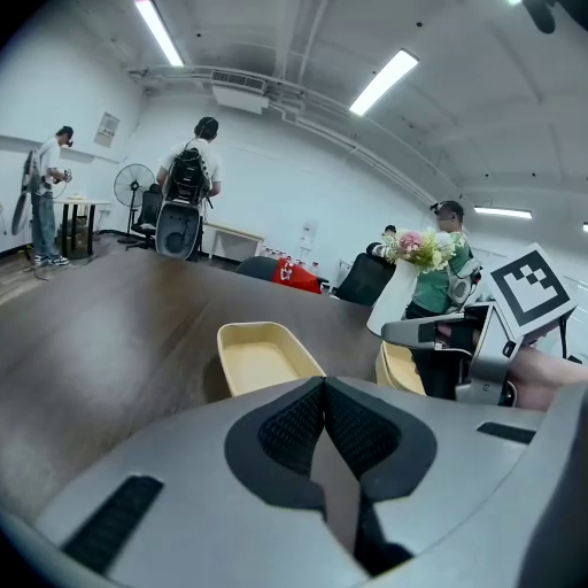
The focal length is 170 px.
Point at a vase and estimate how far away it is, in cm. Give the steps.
Position in the image: (395, 296)
Edge pixels: (381, 292), (406, 305)
Span in the image = sqrt((406 - 381)**2 + (305 - 292)**2) = 28 px
True span ~ 8.3 cm
Distance = focal length * true span / span in the image = 170 * 8.3 / 28 = 50.4 cm
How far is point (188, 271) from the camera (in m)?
0.46
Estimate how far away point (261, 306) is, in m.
0.43
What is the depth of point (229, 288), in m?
0.45
